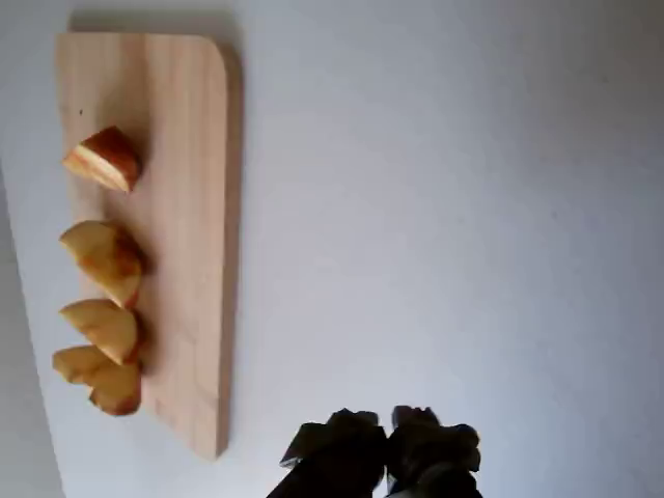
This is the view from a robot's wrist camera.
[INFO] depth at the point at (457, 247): 12 cm
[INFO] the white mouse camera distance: not in the image
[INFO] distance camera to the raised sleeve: no raised sleeve in view
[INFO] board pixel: (192, 218)
